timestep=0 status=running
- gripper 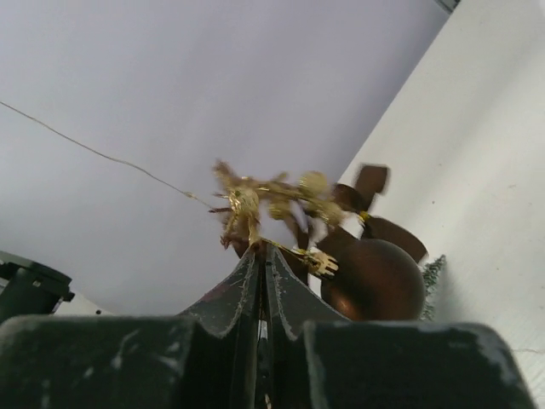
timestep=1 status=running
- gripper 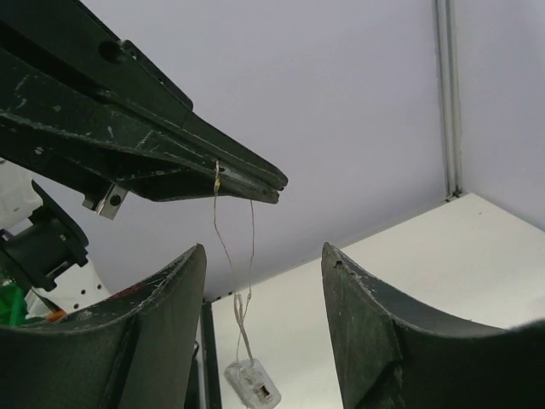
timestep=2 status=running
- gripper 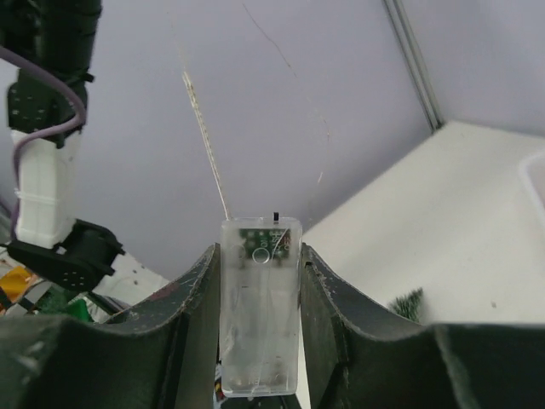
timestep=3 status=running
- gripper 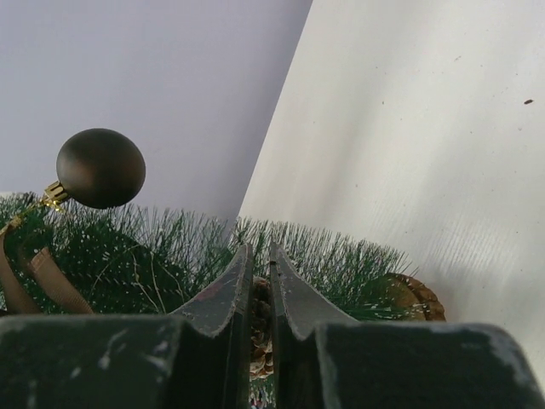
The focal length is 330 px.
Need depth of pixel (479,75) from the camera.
33 cm
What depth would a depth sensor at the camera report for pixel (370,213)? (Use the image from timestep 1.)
88 cm
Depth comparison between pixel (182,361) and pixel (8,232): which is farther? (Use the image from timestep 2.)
pixel (8,232)
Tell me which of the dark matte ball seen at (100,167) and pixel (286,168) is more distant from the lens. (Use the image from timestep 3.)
pixel (286,168)
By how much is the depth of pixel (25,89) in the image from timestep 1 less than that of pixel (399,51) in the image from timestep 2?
76 cm
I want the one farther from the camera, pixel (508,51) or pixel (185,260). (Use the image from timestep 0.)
pixel (185,260)
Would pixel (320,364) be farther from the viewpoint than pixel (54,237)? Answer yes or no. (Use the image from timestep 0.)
no
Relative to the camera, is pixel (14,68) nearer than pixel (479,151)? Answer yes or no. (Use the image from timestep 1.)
yes
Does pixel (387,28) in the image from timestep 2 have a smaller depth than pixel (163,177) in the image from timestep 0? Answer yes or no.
no
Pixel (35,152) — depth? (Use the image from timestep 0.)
67 cm
